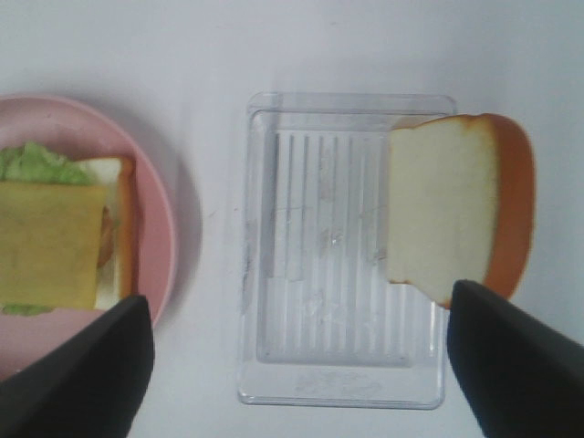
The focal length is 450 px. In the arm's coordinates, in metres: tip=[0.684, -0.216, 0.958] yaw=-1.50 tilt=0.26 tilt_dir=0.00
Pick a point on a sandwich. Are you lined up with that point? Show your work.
Sandwich: pixel (66, 209)
Going straight down, the gripper lands at: (279, 212)
Error right in the image ~ -0.141 m
Error up in the image ~ 0.005 m
Image right, in the arm's axes = (cos(yaw), sin(yaw)) = (cos(-1.50), sin(-1.50)) = (0.071, -0.997)
Image up, in the arm's axes = (-sin(yaw), cos(yaw)) = (0.997, 0.071)
Move = error right * image right + error up * image up = -0.141 * (0.071, -0.997) + 0.005 * (0.997, 0.071) = (-0.005, 0.141) m
New position = tip + move = (0.684, -0.216) + (-0.005, 0.141) = (0.679, -0.075) m
Length of the move = sqrt((-0.005)**2 + 0.141**2) = 0.141 m
Lined up (within 0.02 m)? 0.141 >= 0.02, so no
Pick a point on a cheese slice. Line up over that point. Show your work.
Cheese slice: pixel (49, 223)
Going straight down, the gripper lands at: (279, 212)
Error right in the image ~ -0.153 m
Error up in the image ~ -0.004 m
Image right, in the arm's axes = (cos(yaw), sin(yaw)) = (cos(-1.50), sin(-1.50)) = (0.071, -0.997)
Image up, in the arm's axes = (-sin(yaw), cos(yaw)) = (0.997, 0.071)
Move = error right * image right + error up * image up = -0.153 * (0.071, -0.997) + (-0.004) * (0.997, 0.071) = (-0.015, 0.152) m
New position = tip + move = (0.684, -0.216) + (-0.015, 0.152) = (0.669, -0.064) m
Length of the move = sqrt((-0.015)**2 + 0.152**2) = 0.153 m
Lined up before the move (within 0.02 m)? 0.153 >= 0.02, so no
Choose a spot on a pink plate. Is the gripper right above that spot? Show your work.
Pink plate: pixel (61, 123)
Going straight down, the gripper lands at: (279, 212)
Error right in the image ~ -0.158 m
Error up in the image ~ 0.063 m
Image right, in the arm's axes = (cos(yaw), sin(yaw)) = (cos(-1.50), sin(-1.50)) = (0.071, -0.997)
Image up, in the arm's axes = (-sin(yaw), cos(yaw)) = (0.997, 0.071)
Move = error right * image right + error up * image up = -0.158 * (0.071, -0.997) + 0.063 * (0.997, 0.071) = (0.052, 0.162) m
New position = tip + move = (0.684, -0.216) + (0.052, 0.162) = (0.736, -0.054) m
Length of the move = sqrt(0.052**2 + 0.162**2) = 0.170 m
Lined up (within 0.02 m)? 0.170 >= 0.02, so no
